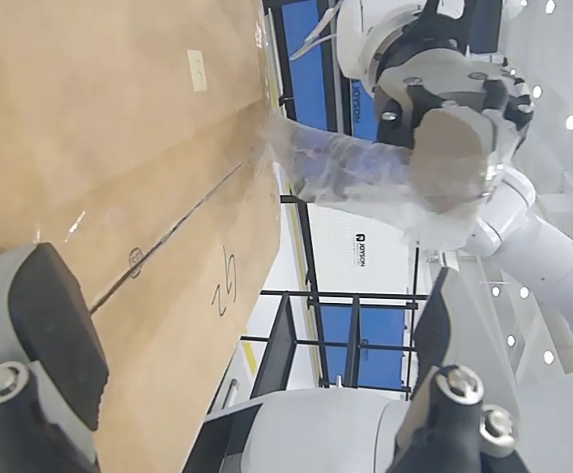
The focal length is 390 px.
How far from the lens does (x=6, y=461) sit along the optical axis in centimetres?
5.6

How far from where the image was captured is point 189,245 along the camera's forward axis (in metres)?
0.21

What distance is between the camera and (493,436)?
78 mm

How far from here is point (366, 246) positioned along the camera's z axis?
3684 mm

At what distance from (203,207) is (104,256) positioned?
0.09 metres

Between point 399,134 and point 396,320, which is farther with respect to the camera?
point 396,320

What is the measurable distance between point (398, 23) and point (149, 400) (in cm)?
30.5

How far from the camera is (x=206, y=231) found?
0.750ft

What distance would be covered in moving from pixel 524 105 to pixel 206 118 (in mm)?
181

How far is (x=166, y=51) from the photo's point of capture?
0.18 m

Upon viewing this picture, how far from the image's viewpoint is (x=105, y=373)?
10.0cm

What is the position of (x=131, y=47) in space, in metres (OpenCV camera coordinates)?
(-0.063, -0.077, 0.156)

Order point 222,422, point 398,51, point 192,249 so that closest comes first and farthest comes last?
1. point 192,249
2. point 398,51
3. point 222,422

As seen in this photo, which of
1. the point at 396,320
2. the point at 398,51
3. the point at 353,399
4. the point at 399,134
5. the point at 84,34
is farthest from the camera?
the point at 396,320

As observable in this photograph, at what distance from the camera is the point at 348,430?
20.19 inches

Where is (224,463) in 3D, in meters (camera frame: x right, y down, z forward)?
(-0.121, 0.447, 0.727)

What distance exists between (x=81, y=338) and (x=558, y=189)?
565.2 cm

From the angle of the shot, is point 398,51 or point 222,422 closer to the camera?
point 398,51

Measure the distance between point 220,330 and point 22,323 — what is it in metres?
0.18

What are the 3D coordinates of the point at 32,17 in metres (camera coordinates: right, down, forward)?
(-0.073, -0.064, 0.106)

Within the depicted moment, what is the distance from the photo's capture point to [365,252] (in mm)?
3713

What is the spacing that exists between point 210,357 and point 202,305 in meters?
0.04

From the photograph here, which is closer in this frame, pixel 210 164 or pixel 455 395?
pixel 455 395
